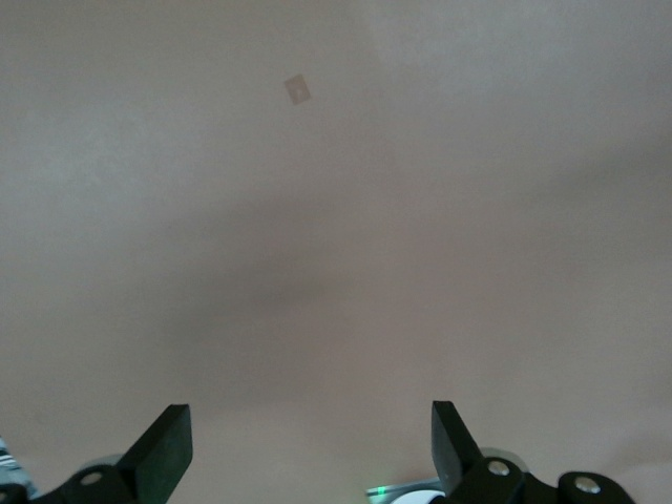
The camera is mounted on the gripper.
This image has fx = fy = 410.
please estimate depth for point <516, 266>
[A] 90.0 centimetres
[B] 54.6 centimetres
B
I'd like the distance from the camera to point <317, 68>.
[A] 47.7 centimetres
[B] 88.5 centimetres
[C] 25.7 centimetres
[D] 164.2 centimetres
A
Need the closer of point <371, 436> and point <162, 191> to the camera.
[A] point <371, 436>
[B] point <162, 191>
B
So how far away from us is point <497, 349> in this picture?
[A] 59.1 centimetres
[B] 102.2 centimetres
A
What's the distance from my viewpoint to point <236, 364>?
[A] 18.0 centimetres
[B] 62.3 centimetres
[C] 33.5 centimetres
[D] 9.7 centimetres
B
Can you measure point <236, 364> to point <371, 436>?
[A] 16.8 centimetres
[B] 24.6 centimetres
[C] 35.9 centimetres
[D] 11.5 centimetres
B
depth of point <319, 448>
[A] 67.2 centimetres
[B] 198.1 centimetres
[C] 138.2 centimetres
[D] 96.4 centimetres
A
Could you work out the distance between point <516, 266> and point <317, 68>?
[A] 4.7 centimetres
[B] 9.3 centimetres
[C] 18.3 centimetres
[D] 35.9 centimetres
D
